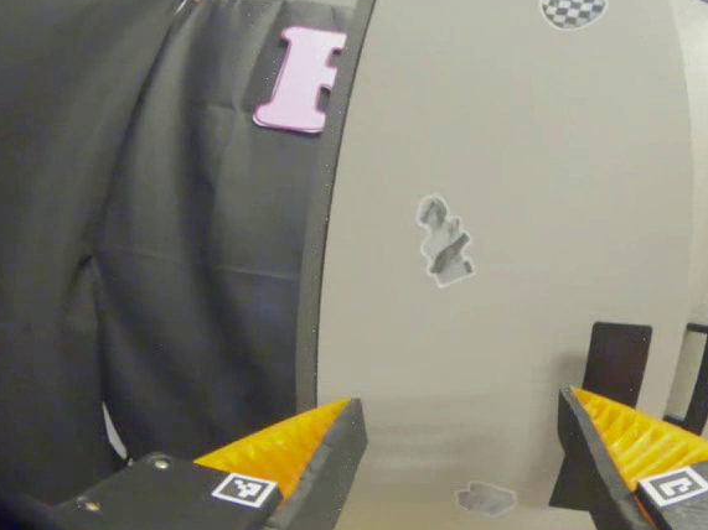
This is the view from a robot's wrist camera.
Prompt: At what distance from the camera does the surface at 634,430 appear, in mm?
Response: Its depth is about 94 mm.

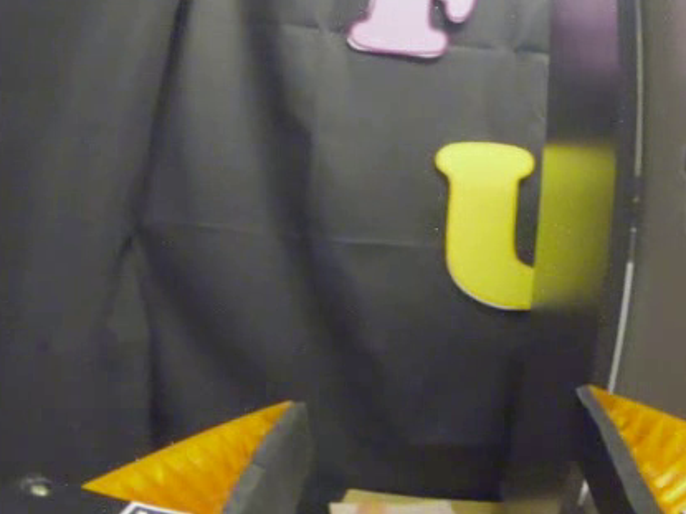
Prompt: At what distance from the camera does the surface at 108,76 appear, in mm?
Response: Its depth is about 761 mm.

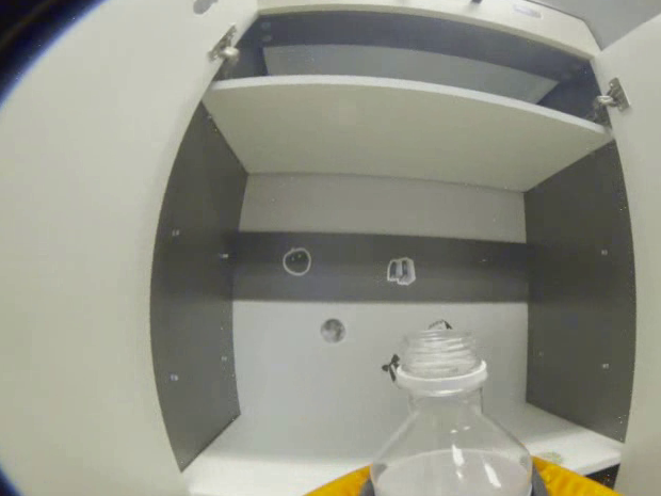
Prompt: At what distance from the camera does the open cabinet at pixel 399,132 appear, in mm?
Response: Its depth is about 436 mm.

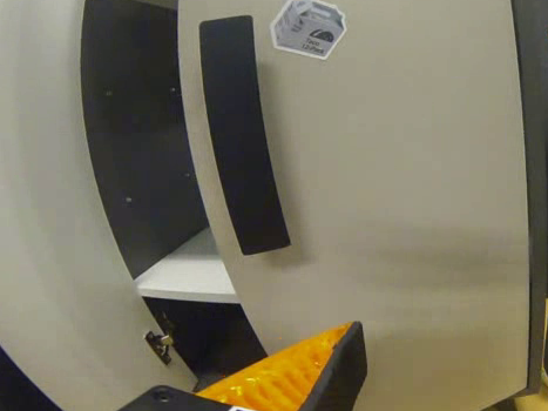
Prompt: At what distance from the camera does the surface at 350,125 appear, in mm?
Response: Its depth is about 239 mm.

